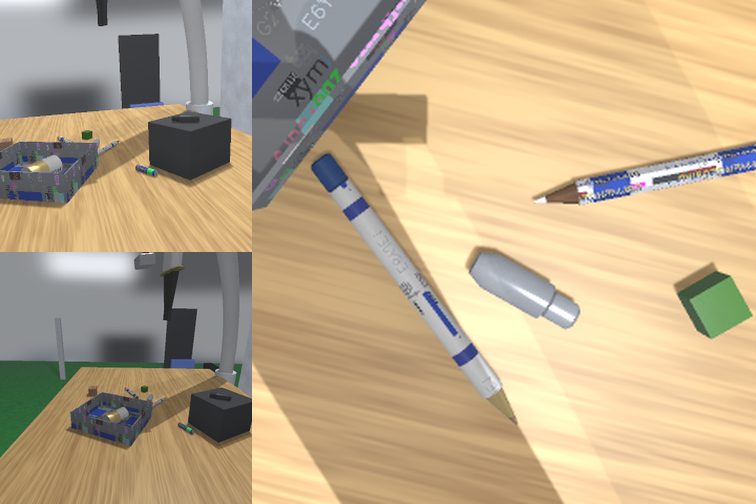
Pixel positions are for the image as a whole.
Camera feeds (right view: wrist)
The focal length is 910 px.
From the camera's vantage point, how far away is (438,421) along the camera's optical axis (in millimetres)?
378

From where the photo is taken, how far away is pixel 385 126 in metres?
0.365

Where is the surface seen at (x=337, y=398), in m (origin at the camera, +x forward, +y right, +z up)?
(0.373, -0.069, -0.061)

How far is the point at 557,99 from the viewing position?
1.218 feet

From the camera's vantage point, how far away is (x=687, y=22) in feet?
1.225

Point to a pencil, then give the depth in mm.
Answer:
[680, 173], 369 mm

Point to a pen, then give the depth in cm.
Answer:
(411, 282), 36.2 cm

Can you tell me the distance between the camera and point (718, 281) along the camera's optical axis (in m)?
0.368

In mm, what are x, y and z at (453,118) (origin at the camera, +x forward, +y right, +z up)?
(368, -20, 53)

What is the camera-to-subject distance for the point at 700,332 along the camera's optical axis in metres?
0.381

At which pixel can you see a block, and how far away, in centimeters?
[715,304], 36.6 centimeters

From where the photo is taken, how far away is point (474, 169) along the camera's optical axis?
14.58 inches

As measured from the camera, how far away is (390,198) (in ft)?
1.207
